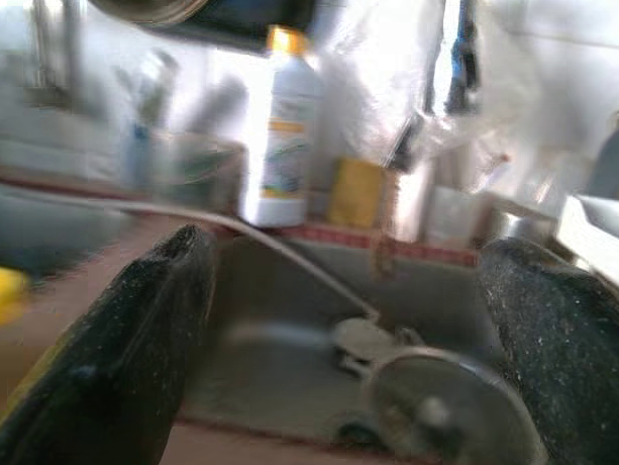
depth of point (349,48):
530 millimeters
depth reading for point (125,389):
57 millimeters
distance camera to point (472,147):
464 millimeters
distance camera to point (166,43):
545 millimeters
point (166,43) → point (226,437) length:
518 millimeters
